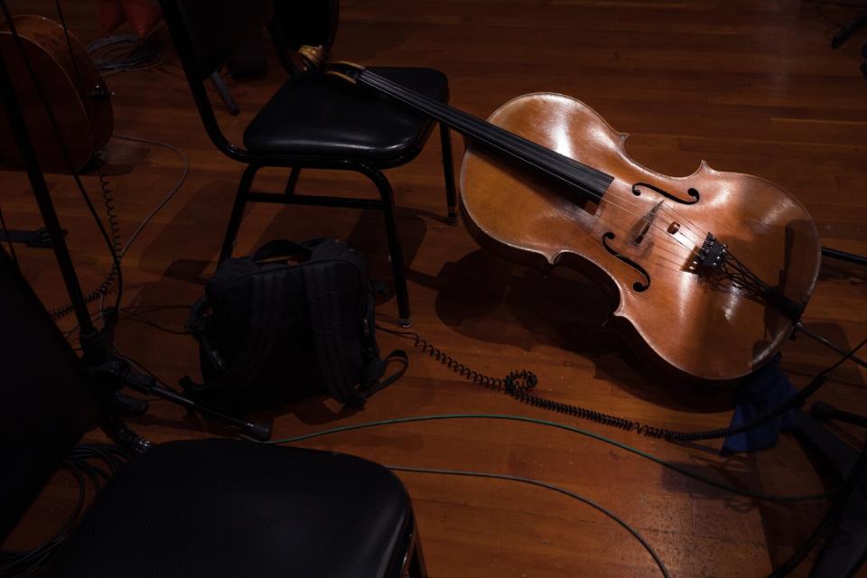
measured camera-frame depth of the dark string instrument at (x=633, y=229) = 2190 millimetres.
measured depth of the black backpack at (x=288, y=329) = 2201 millimetres.
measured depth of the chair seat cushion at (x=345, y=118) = 2289 millimetres.
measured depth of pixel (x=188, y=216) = 2880 millimetres.
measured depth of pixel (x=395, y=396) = 2362 millimetres.
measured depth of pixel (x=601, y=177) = 2205 millimetres.
